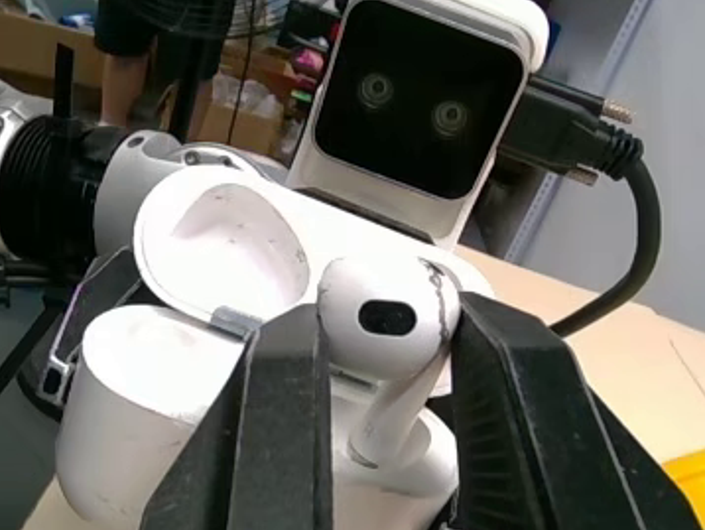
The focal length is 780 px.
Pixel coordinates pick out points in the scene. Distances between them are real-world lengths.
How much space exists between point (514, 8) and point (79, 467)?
0.119m

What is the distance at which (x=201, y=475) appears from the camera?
6.7 cm

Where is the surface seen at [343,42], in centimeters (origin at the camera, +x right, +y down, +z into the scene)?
(-0.2, -4.5, 15.9)

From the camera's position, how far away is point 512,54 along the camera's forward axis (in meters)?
0.158

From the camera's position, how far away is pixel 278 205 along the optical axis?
14.8 cm

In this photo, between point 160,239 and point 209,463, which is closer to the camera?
point 209,463

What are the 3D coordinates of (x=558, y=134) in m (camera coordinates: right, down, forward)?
(0.046, -0.029, 0.177)

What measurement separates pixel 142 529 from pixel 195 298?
2.77 inches

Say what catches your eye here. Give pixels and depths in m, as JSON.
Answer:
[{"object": "open case", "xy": [162, 385], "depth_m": 0.114}, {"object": "earbuds", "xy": [383, 326], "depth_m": 0.096}]

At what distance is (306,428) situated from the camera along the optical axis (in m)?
0.068

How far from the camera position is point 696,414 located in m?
0.573

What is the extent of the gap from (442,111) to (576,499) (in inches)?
4.52

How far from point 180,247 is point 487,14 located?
0.251 ft

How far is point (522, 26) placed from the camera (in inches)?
6.25

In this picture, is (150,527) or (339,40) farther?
(339,40)

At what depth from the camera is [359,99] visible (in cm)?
16.6

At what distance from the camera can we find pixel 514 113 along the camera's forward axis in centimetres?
17.3

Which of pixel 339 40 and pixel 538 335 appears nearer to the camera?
pixel 538 335
